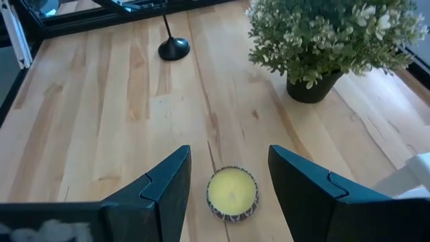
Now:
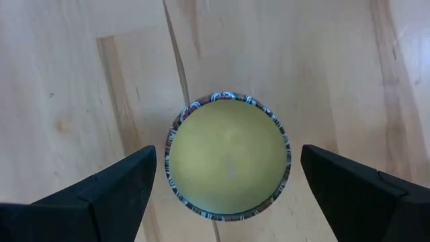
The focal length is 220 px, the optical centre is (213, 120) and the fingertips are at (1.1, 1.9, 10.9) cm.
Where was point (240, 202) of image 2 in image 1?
[239, 210]
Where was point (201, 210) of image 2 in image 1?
[223, 214]
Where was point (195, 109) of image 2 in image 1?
[219, 171]
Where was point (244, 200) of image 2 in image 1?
[241, 209]
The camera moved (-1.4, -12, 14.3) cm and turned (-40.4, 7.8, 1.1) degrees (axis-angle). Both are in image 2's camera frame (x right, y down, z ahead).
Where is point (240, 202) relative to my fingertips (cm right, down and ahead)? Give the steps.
In image 1: (239, 210)
Lens distortion: small
Without the rotation = (239, 210) rotated by (40.4, -7.8, -1.1) degrees = (208, 47)
Shift in y = 47 - 202 = -155 px
Pixels from centre = 47 - 120 = -73 px
Depth = (focal length · move down - pixels from centre · move ahead) / shift = (220 · (-12) - (-73) · 14.3) / (-155) = (-2640 - (-1043.9)) / (-155) = -1596.1 / (-155) = 10.3 cm
Right of the camera = (x - centre x) · depth / focal length = (240 - 213) · 10.3 / 220 = 1.3 cm
Down from the camera = (y - centre y) · depth / focal length = (202 - 120) · 10.3 / 220 = 3.8 cm
Offset = (right, down, depth) - fingertips = (1.3, 3.8, 10.3) - (1.1, 1.9, 10.9) = (0.2, 1.9, -0.6) cm
If I closed now, would that point be between the fingertips? maybe
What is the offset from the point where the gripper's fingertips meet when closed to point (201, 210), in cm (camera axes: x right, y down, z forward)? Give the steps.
In image 1: (223, 214)
Lens distortion: small
Without the rotation = (223, 214) rotated by (40.4, -7.8, -1.1) degrees = (192, 52)
Shift in y = 52 - 210 = -158 px
Pixels from centre = 52 - 120 = -68 px
Depth = (focal length · move down - pixels from centre · move ahead) / shift = (220 · (-12) - (-68) · 14.3) / (-158) = (-2640 - (-972.4)) / (-158) = -1667.6 / (-158) = 10.6 cm
Right of the camera = (x - centre x) · depth / focal length = (201 - 213) · 10.6 / 220 = -0.6 cm
Down from the camera = (y - centre y) · depth / focal length = (210 - 120) · 10.6 / 220 = 4.3 cm
Offset = (right, down, depth) - fingertips = (-0.6, 4.3, 10.6) - (1.1, 1.9, 10.9) = (-1.7, 2.4, -0.3) cm
If I closed now, would that point be between the fingertips? no
